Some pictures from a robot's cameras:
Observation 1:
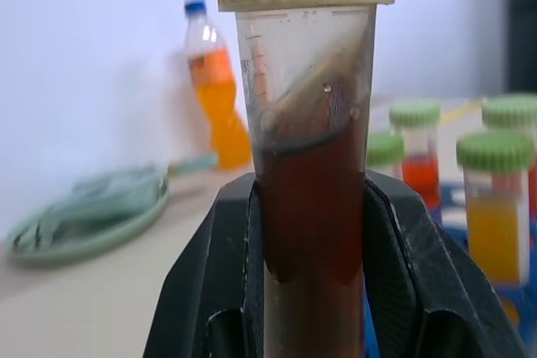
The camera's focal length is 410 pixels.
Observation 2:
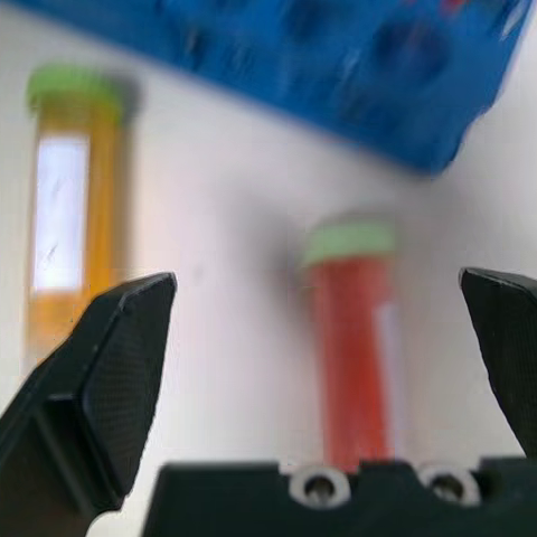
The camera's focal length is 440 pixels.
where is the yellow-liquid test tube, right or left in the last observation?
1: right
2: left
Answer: 2
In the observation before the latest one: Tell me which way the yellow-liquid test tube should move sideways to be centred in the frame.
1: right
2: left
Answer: 2
